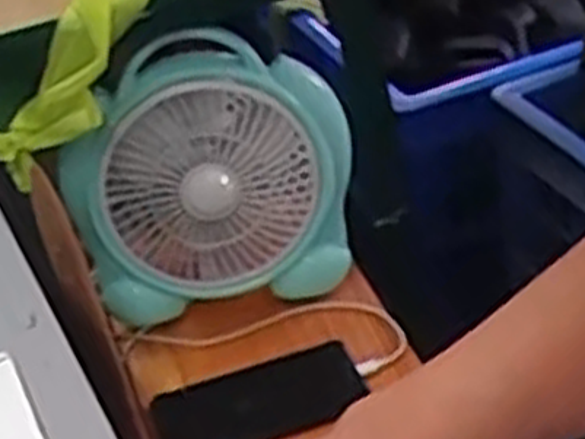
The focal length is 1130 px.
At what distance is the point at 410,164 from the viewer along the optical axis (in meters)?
1.07

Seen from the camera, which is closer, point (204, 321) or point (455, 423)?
point (455, 423)

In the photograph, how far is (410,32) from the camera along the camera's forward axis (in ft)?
4.32

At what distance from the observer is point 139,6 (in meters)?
0.82

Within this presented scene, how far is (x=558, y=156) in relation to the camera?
1.11m

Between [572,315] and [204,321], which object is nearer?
[572,315]

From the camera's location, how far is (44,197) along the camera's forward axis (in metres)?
0.68

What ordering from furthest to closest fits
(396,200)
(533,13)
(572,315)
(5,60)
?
(533,13)
(396,200)
(5,60)
(572,315)

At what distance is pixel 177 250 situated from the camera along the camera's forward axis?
96.5 centimetres

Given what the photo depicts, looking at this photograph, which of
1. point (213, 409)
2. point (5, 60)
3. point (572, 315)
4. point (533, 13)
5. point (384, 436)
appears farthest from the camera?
point (533, 13)

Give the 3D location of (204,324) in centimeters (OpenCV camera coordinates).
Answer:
(-7.5, 9.0, 97.6)

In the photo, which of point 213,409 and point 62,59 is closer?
point 62,59

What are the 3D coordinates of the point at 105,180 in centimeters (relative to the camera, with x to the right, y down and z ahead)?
(-15.3, -3.2, 91.9)

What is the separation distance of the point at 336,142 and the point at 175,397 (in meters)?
0.25

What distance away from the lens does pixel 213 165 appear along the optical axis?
919mm

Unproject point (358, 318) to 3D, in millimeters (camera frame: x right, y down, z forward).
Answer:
(55, 83, 959)

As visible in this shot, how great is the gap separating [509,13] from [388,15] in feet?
0.54

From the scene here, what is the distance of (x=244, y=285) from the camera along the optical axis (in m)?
0.98

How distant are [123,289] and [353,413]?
58.6 centimetres

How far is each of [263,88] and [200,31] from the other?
0.240 feet

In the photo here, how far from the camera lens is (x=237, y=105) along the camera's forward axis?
36.12 inches

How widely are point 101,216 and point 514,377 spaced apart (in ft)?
1.86

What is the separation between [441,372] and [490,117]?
2.407 ft
